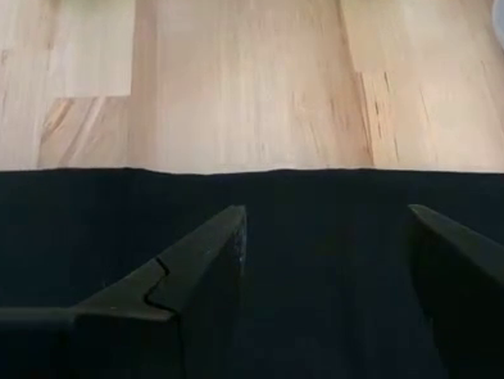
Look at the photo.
If the goal is to move the gripper toward the black cloth seen at x=14, y=238, is the correct sideways direction left or right?
left
Would the gripper fingertips overshoot the black cloth seen at x=14, y=238 given a forward move of 0.04 metres? Reply YES or NO.
NO.
